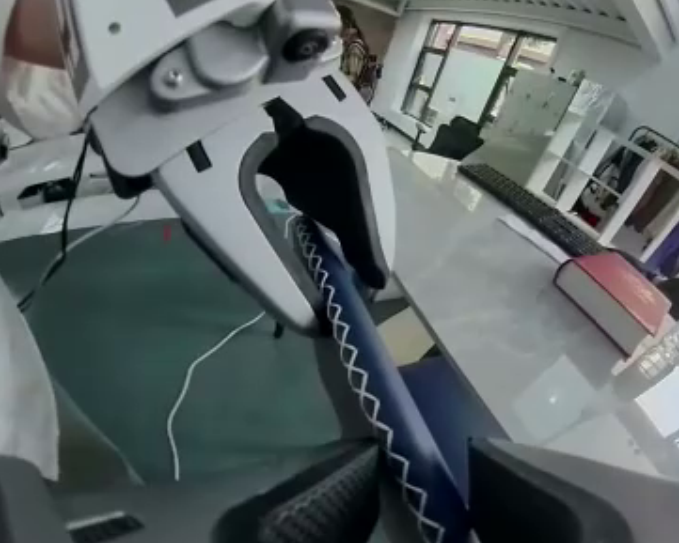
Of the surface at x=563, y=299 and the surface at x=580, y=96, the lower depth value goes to the surface at x=563, y=299.
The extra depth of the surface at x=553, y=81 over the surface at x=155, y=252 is 0.96 m.
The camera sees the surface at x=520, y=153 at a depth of 2.66 m.
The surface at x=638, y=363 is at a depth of 0.26 m.
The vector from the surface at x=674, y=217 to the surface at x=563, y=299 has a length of 1.76 m.
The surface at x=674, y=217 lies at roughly 0.95 m from the camera.
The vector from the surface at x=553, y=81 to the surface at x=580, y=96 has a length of 0.41 m.
